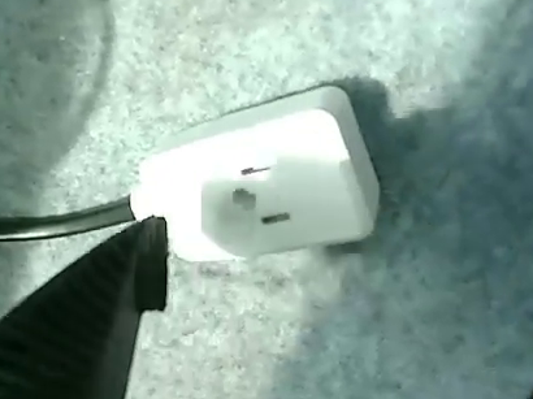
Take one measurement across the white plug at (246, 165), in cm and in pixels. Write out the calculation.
Physical size ≈ 3.3 cm
Endpoints: (231, 114), (271, 252)
Size in the image = √((271 - 231)² + (252 - 114)²) = 144 px
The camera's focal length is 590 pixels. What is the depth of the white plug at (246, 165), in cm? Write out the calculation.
Depth = focal length · physical size / size in the image = 590 · 3.3 / 144 = 13.5 cm
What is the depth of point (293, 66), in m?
0.14
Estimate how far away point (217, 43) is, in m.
0.14
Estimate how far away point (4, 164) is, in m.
0.16
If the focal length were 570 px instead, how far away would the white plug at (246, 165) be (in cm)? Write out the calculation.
Depth = focal length · physical size / size in the image = 570 · 3.3 / 144 = 13.1 cm
